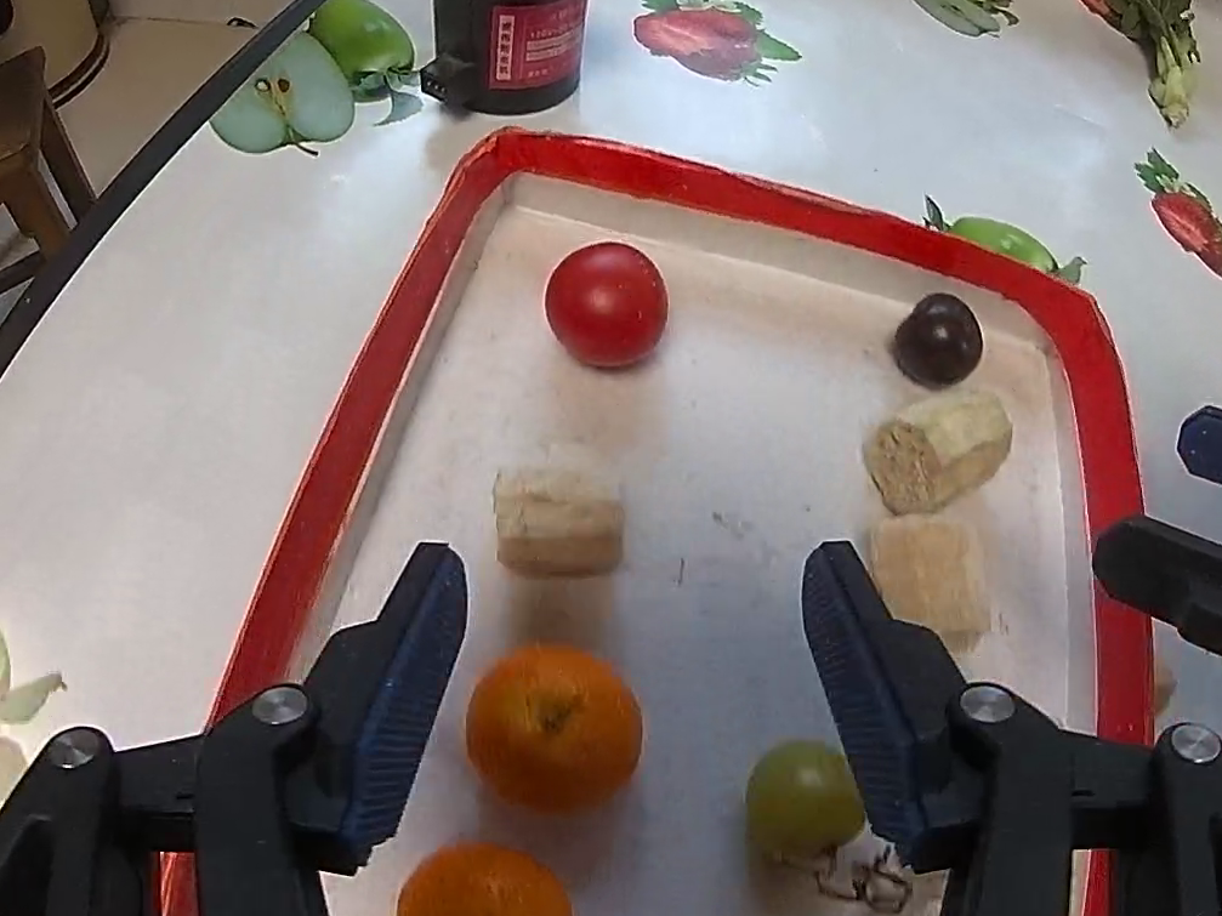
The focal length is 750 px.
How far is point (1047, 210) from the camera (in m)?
0.28
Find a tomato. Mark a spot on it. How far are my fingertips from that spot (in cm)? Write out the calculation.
Where the fingertips would meet: at (630, 561), depth ≈ 13.1 cm
Tomato: at (607, 305), depth ≈ 18.8 cm
Forward = object depth − fingertip depth = 18.8 − 13.1 = 5.7 cm
Right of the fingertips ≈ -0.6 cm
Down from the fingertips ≈ -5.0 cm
Straight-line distance = √(forward² + right² + down²) = √(5.7² + (-0.6)² + (-5.0)²) = 7.6 cm
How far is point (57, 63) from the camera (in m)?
1.30
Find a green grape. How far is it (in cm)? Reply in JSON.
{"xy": [801, 797], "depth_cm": 13.0}
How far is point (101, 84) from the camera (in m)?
1.38
